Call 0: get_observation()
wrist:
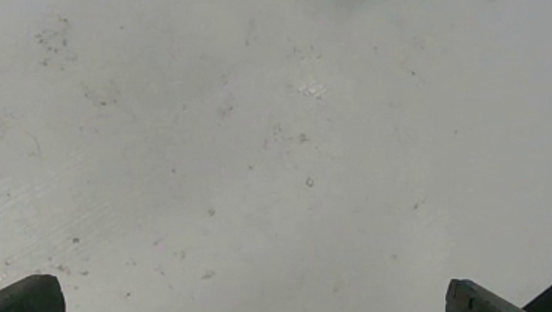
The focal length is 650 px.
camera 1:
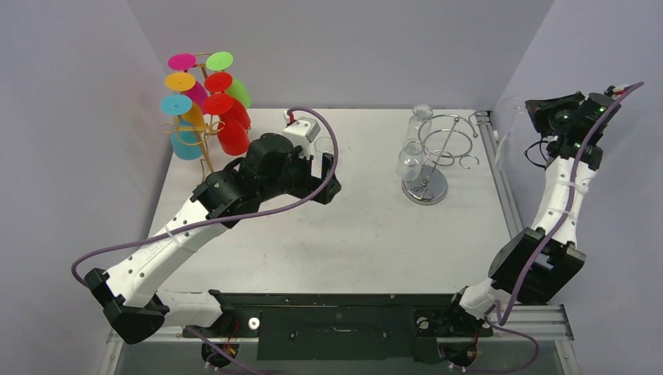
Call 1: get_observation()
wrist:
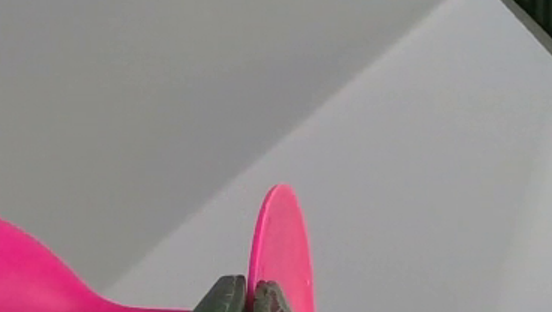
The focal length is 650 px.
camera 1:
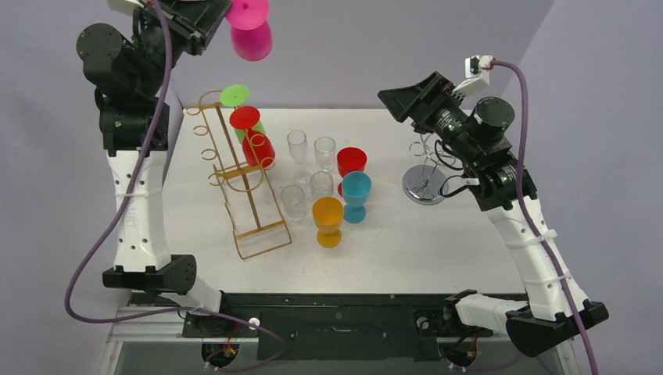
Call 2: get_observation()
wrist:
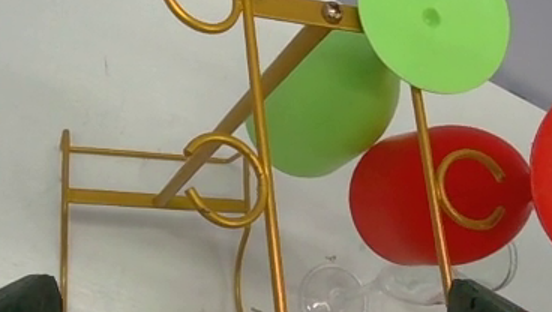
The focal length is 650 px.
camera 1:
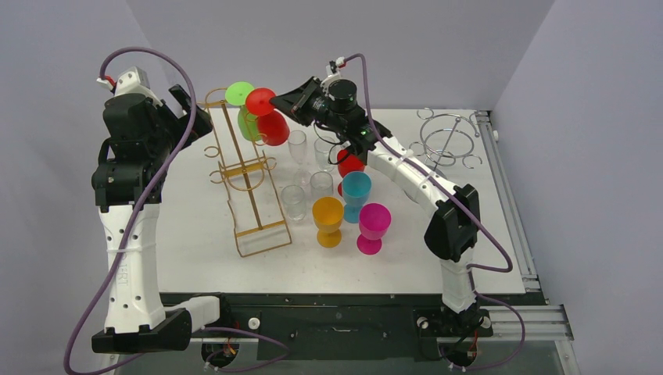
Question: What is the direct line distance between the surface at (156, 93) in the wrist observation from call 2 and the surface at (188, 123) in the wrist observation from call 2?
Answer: ~1.6 inches.

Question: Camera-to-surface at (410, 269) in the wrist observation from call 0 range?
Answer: ~19.7 inches.

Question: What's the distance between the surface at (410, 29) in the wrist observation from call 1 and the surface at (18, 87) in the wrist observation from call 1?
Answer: ~23.2 inches.

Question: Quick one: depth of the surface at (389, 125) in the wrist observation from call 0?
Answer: ~20.5 inches.

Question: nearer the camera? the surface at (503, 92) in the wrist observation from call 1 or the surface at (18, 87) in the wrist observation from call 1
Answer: The surface at (18, 87) in the wrist observation from call 1.

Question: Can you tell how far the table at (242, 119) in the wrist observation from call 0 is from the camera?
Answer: ~19.1 inches.

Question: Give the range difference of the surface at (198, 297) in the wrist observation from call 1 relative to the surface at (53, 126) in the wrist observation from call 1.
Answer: ~13.0 inches.

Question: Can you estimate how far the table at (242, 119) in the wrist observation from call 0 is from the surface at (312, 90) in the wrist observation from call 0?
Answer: ~2.4 inches.

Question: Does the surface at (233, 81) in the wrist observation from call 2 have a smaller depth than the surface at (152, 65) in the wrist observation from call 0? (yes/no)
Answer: No.

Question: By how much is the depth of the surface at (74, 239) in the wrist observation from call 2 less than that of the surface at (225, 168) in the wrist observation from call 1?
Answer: 18.7 inches.

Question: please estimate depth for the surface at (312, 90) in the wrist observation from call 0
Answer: ~20.0 inches.

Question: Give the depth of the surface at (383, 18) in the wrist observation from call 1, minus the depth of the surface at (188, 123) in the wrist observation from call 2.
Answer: 12.5 inches.

